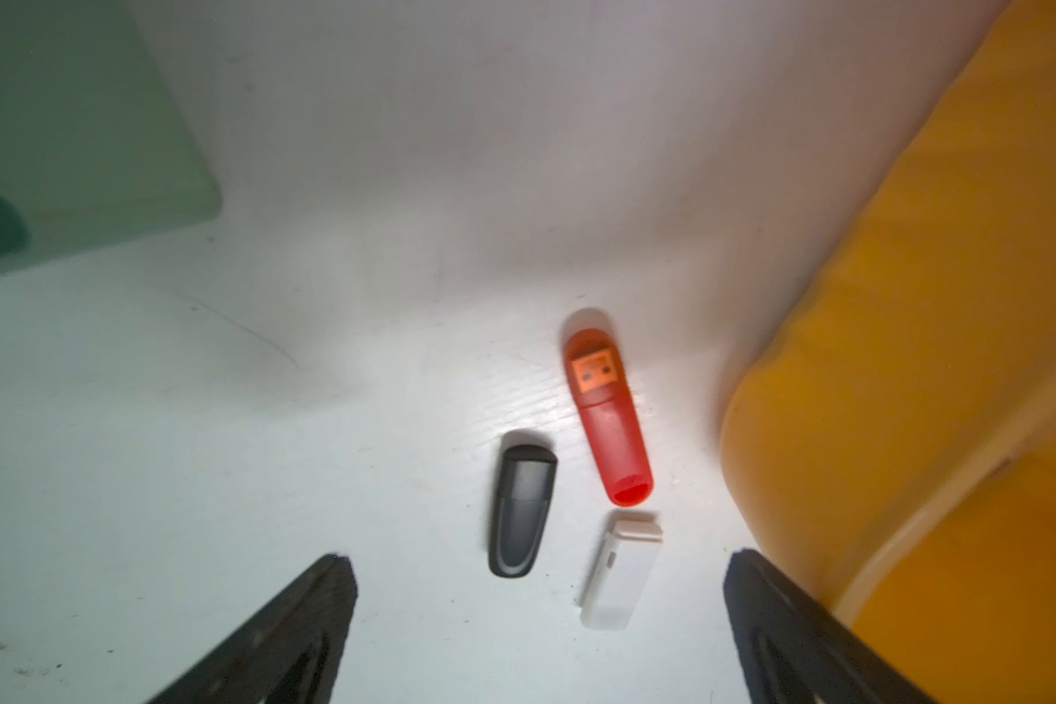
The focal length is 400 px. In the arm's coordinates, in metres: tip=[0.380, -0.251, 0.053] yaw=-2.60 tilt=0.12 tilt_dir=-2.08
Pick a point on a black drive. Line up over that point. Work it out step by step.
Black drive: pixel (523, 513)
Where the gripper would land: (533, 467)
Gap right in the picture ~ -0.004 m
Gap up in the picture ~ -0.018 m
Picture right, in the arm's axes = (cos(yaw), sin(yaw)) = (cos(-2.60), sin(-2.60)) = (-0.857, -0.516)
Picture up, in the arm's axes = (-sin(yaw), cos(yaw)) = (0.516, -0.857)
Move = gap right * picture right + gap up * picture up = -0.004 * (-0.857, -0.516) + (-0.018) * (0.516, -0.857) = (-0.006, 0.017) m
New position = tip + move = (0.380, -0.251) + (-0.006, 0.017) = (0.374, -0.234) m
Distance to move = sqrt((-0.006)**2 + 0.017**2) = 0.018 m
Lined up before moving (within 0.02 m)? 0.018 < 0.02, so yes
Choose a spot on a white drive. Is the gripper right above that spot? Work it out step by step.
White drive: pixel (620, 574)
Where the gripper would land: (533, 467)
Gap right in the picture ~ 0.034 m
Gap up in the picture ~ -0.053 m
Picture right, in the arm's axes = (cos(yaw), sin(yaw)) = (cos(-2.60), sin(-2.60)) = (-0.857, -0.516)
Picture up, in the arm's axes = (-sin(yaw), cos(yaw)) = (0.516, -0.857)
Move = gap right * picture right + gap up * picture up = 0.034 * (-0.857, -0.516) + (-0.053) * (0.516, -0.857) = (-0.056, 0.028) m
New position = tip + move = (0.380, -0.251) + (-0.056, 0.028) = (0.324, -0.223) m
Distance to move = sqrt((-0.056)**2 + 0.028**2) = 0.063 m
Lined up (within 0.02 m)? 0.063 >= 0.02, so no
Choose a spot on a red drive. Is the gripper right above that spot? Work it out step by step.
Red drive: pixel (608, 422)
Where the gripper would land: (533, 467)
Gap right in the picture ~ 0.024 m
Gap up in the picture ~ 0.016 m
Picture right, in the arm's axes = (cos(yaw), sin(yaw)) = (cos(-2.60), sin(-2.60)) = (-0.857, -0.516)
Picture up, in the arm's axes = (-sin(yaw), cos(yaw)) = (0.516, -0.857)
Move = gap right * picture right + gap up * picture up = 0.024 * (-0.857, -0.516) + 0.016 * (0.516, -0.857) = (-0.012, -0.026) m
New position = tip + move = (0.380, -0.251) + (-0.012, -0.026) = (0.368, -0.277) m
Distance to move = sqrt((-0.012)**2 + (-0.026)**2) = 0.029 m
Lined up (within 0.02 m)? 0.029 >= 0.02, so no
